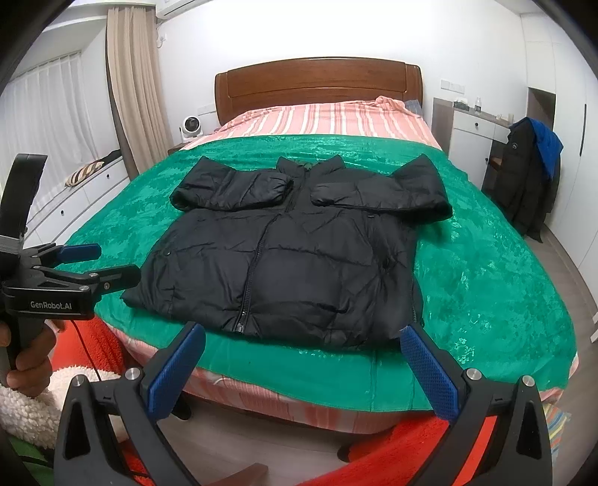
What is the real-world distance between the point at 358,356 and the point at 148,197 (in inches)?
31.77

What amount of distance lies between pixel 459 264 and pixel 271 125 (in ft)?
4.756

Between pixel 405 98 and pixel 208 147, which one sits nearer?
pixel 208 147

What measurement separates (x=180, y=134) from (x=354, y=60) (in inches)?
74.50

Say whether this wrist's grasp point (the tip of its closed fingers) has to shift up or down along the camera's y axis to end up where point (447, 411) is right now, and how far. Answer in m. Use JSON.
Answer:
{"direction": "down", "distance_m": 0.021}

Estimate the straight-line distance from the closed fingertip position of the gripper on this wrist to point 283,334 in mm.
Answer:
168

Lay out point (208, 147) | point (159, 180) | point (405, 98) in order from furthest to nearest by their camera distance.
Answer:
point (405, 98)
point (208, 147)
point (159, 180)

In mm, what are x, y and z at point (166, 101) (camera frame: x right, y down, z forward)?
(-1471, -1672, 1757)

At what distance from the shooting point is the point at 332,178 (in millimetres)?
595

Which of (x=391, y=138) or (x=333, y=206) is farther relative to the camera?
(x=391, y=138)

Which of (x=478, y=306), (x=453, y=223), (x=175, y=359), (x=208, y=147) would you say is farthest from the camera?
(x=208, y=147)

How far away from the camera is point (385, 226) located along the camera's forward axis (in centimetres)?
38.0

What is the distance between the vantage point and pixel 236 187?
1.816ft

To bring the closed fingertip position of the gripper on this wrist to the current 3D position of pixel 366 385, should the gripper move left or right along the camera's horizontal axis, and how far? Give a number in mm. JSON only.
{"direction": "right", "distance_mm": 78}

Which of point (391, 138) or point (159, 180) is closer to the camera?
point (159, 180)

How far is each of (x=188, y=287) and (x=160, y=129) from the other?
239.0cm

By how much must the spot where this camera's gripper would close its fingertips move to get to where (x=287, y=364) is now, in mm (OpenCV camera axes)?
(-20, 101, 138)

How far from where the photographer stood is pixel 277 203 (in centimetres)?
52.7

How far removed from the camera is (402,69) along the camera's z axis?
1.283m

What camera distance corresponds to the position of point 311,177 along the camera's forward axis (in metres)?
0.632

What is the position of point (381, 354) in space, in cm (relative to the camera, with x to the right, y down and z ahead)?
(10.3, 12.8, 26.6)

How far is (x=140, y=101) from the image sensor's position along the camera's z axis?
1.423 metres

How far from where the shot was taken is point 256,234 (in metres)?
0.386

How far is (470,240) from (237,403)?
0.548 meters

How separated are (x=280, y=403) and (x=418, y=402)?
0.601 ft

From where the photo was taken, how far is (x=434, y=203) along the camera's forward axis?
391 mm

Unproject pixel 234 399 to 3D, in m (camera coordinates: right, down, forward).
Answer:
(-0.109, 0.233, 0.311)
